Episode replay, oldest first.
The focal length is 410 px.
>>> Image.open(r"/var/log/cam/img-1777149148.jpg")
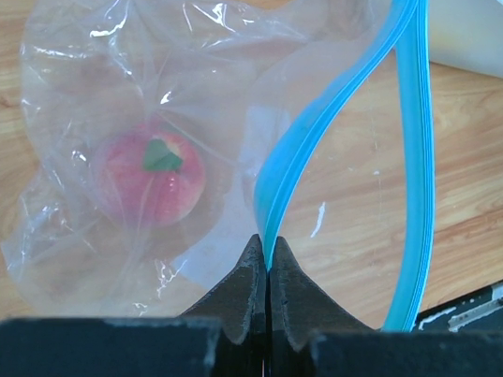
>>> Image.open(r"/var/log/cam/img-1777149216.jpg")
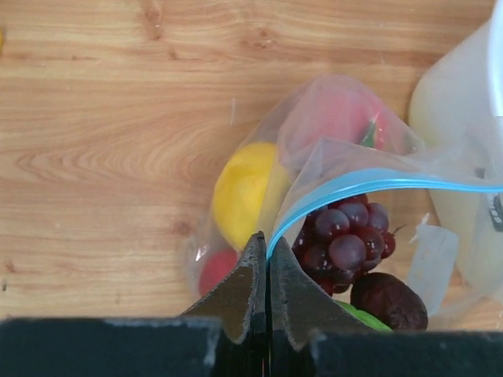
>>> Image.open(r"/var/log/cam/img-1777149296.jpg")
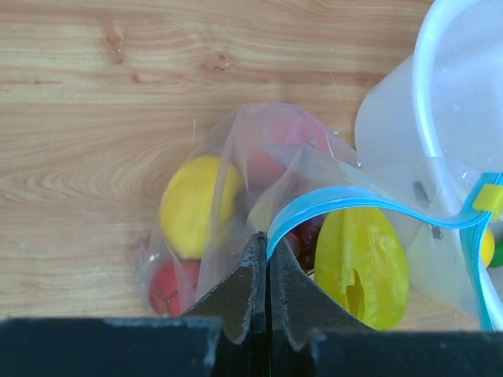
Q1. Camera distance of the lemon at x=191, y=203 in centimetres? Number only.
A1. 29.8

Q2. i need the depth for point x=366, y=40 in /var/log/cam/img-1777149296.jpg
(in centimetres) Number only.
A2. 40.0

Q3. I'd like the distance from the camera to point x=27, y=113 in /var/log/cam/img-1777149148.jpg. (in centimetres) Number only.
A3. 30.6

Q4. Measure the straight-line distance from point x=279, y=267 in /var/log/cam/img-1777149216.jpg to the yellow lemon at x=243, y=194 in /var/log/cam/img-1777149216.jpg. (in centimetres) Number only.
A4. 16.8

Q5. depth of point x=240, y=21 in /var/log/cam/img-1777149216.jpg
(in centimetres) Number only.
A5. 34.3

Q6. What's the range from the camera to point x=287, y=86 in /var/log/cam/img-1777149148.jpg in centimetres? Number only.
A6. 36.2

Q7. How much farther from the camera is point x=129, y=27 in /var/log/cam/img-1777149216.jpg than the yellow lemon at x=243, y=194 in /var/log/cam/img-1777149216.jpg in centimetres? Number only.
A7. 5.2

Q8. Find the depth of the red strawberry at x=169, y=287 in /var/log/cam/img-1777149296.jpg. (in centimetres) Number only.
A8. 31.4

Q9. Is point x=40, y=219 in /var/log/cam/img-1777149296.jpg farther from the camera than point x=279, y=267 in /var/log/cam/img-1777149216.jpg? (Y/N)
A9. Y

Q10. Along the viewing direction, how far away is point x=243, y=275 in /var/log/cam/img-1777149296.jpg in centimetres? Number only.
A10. 10.5

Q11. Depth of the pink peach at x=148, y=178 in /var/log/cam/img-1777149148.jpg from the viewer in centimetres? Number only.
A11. 32.2

